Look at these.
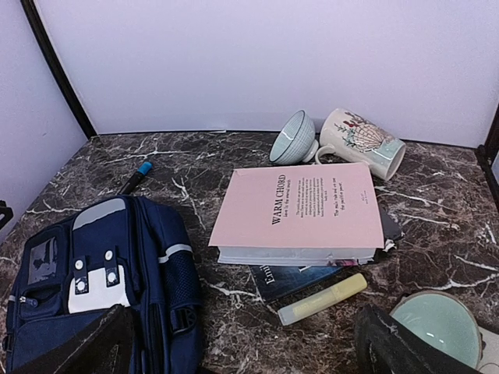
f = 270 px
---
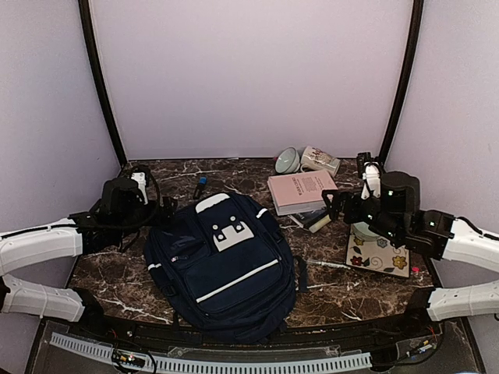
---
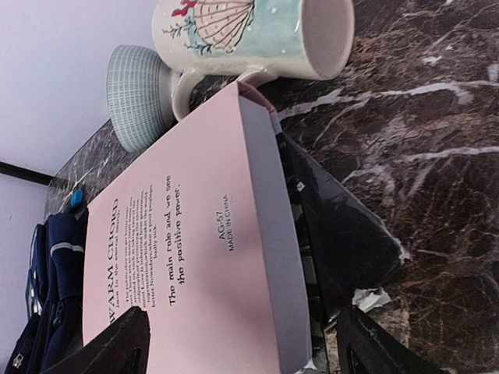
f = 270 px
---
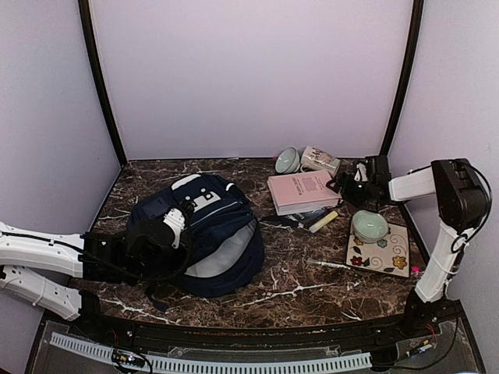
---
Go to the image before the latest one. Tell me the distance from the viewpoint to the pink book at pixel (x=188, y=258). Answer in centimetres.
12.2 cm.
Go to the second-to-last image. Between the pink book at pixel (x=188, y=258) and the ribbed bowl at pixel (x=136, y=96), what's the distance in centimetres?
15.2 cm.
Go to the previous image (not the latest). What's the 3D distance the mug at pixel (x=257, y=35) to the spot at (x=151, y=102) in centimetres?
12.1 cm.
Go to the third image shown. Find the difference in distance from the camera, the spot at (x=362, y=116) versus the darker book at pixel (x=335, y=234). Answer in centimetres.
2.7 cm.
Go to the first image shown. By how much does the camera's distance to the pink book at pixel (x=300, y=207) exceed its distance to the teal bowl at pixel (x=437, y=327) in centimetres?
14.6 cm.
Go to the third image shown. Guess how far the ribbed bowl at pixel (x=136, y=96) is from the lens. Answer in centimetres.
20.5 cm.
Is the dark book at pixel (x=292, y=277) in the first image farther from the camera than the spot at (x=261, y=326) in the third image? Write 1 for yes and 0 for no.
1
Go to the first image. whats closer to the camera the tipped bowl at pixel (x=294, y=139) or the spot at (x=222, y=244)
The spot at (x=222, y=244).
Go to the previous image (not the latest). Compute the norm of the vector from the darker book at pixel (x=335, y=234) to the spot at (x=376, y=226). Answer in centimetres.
2.1 cm.
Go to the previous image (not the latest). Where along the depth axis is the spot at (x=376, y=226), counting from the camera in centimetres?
11.4 cm.
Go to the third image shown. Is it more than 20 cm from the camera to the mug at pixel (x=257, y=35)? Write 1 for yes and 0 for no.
0
